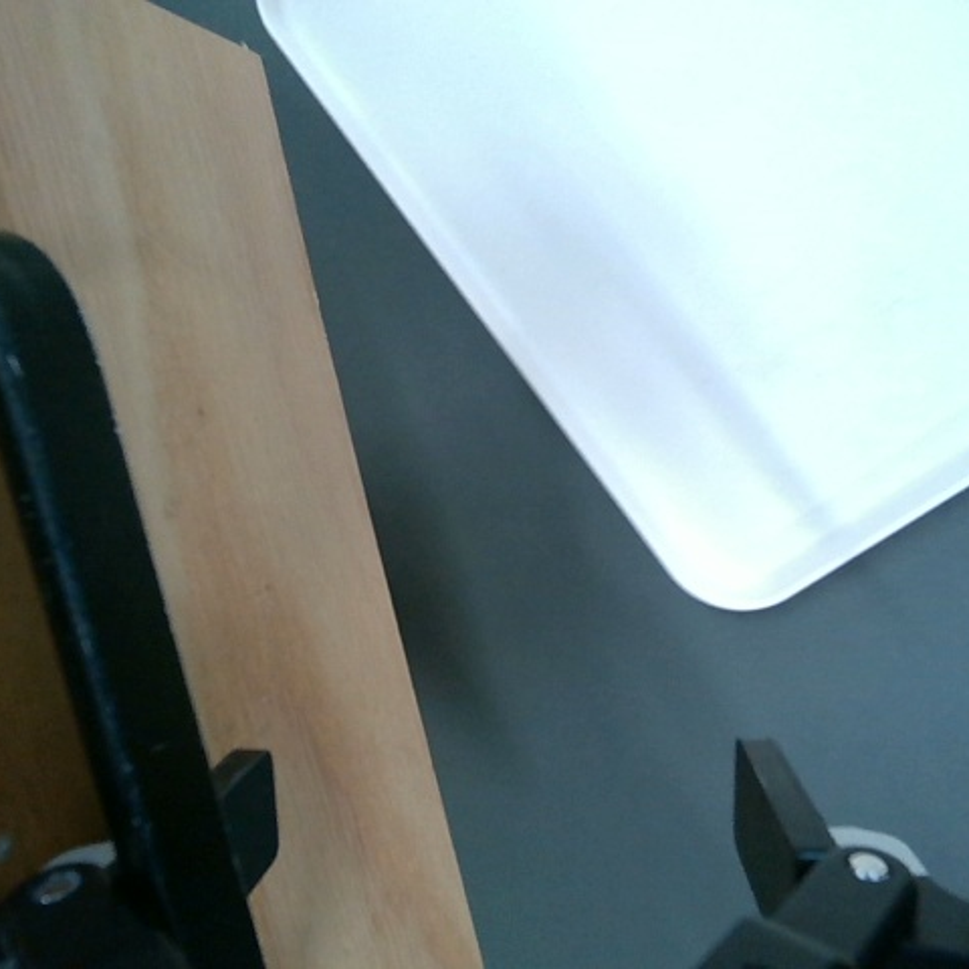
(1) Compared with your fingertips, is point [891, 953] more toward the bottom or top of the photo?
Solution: bottom
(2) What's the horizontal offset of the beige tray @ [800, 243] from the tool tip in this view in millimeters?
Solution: right: 108
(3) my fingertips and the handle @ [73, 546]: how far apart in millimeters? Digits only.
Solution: 91
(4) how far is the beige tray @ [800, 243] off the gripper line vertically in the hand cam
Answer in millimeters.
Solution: up: 128
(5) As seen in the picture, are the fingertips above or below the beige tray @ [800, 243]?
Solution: below
